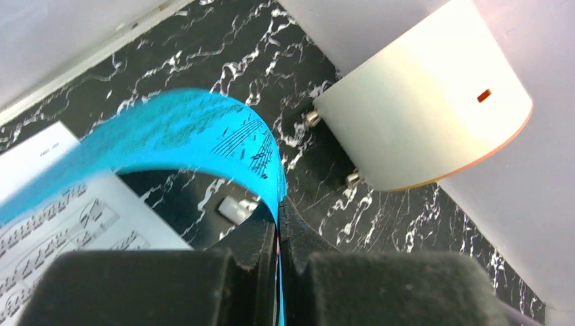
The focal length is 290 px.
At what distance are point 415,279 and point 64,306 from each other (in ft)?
0.121

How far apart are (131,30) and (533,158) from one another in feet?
2.325

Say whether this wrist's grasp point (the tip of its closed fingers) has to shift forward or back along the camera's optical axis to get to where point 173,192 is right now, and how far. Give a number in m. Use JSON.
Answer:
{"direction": "forward", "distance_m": 0.209}

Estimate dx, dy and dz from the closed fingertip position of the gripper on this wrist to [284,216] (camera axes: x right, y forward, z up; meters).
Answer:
(0.003, -0.040, -0.001)

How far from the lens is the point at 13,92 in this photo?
297 millimetres

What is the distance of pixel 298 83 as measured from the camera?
50.9 centimetres

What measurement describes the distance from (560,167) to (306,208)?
485 mm

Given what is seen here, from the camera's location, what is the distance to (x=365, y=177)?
455mm

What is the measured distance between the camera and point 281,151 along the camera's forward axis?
457 mm

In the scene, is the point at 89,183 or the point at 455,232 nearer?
the point at 89,183

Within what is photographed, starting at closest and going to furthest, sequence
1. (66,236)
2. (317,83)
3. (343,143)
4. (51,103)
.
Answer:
(66,236)
(51,103)
(343,143)
(317,83)

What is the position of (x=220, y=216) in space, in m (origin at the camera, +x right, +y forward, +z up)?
(-0.080, 0.381, -0.066)

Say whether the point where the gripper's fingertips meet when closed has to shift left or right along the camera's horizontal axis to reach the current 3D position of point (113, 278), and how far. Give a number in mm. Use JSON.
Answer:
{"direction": "left", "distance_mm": 16}

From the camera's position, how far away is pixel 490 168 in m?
0.598

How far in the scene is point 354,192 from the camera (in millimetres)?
517

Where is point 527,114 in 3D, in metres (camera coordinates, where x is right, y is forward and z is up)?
(0.290, 0.342, 0.061)

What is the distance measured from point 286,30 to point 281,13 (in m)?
0.035

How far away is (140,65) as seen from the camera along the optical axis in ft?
1.232

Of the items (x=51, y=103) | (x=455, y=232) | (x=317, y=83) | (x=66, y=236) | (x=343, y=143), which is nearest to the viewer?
(x=66, y=236)

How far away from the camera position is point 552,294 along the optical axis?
2.529 ft

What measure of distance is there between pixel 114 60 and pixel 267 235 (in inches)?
14.51

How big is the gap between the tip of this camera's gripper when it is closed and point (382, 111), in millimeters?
249

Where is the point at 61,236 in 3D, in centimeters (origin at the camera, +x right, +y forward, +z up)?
(-22.2, 29.1, -7.1)

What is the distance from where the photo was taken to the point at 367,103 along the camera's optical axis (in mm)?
357

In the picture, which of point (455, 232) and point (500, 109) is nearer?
point (500, 109)

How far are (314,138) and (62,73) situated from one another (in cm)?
35.3

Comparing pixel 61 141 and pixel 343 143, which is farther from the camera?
pixel 343 143
